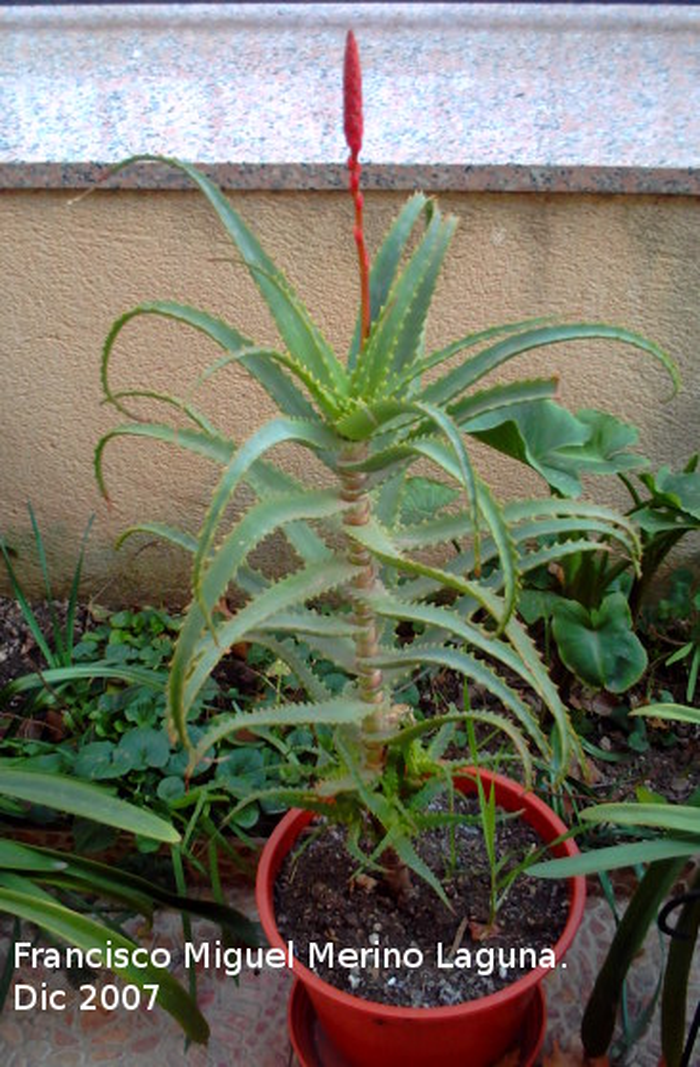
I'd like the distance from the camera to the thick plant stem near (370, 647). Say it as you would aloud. One hundred fifty-five centimetres.
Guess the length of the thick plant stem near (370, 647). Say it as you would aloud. Forty-two centimetres.
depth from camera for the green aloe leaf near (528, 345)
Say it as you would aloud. One hundred thirty-nine centimetres.
